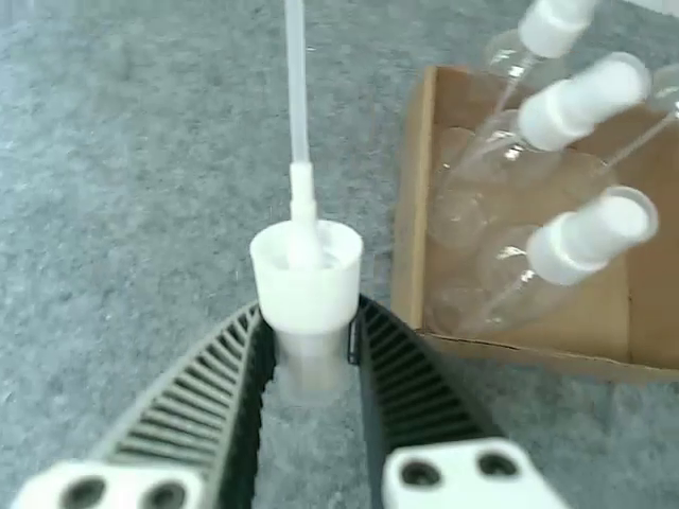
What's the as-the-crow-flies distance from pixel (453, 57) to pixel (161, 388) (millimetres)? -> 309 millimetres.
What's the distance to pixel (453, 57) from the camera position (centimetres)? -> 33 centimetres.
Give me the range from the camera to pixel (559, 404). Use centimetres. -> 25 centimetres.
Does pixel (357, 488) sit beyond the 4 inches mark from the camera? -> Yes.
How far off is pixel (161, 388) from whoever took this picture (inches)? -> 4 inches.
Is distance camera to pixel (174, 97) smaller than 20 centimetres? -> No.
